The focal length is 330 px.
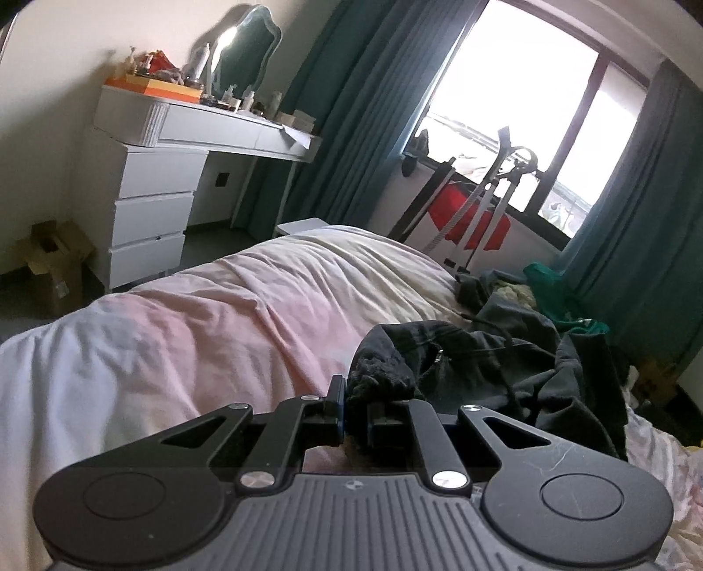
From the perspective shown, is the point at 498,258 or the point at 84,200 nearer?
the point at 84,200

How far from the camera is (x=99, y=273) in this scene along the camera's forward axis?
954mm

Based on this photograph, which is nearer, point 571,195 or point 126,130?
point 126,130

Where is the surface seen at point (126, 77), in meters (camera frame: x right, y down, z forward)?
(-0.813, -0.803, 0.714)

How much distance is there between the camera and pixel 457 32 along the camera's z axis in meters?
1.456

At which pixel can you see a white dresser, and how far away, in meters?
(154, 193), 0.943 meters

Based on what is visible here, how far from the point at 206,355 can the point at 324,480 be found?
237mm

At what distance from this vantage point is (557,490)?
0.163 feet

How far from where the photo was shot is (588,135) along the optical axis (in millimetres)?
1560

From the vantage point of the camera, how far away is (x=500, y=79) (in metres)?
1.659

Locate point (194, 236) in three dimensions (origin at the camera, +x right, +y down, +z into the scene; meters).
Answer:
(-1.009, -0.427, 1.814)

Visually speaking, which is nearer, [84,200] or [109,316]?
[109,316]

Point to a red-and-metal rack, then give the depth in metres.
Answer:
(479, 220), 1.355 metres

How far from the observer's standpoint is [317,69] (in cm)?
176.1

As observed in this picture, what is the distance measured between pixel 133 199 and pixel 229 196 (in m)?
1.157

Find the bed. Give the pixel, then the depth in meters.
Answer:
[198,334], 0.277 meters

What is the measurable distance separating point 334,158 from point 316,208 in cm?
34.6

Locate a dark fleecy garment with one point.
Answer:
[492, 374]

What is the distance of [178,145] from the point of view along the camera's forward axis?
0.914 meters

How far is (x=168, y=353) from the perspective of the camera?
24.1 centimetres

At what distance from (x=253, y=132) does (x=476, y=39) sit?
171.3 cm
